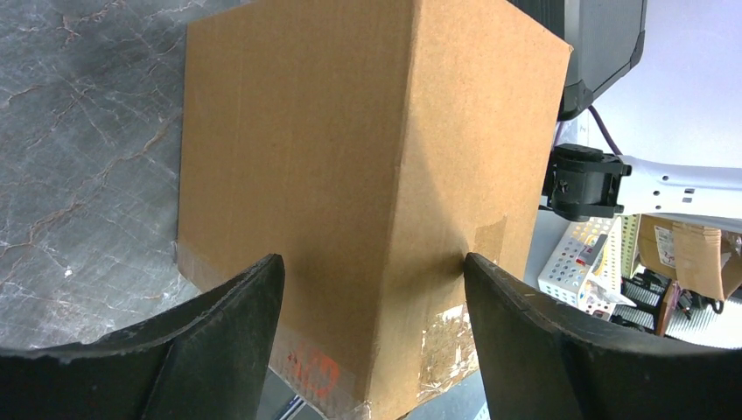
Only counting the approach direction, the box @ x=372, y=105 is forward of the fingertip plane by 1.7 cm.
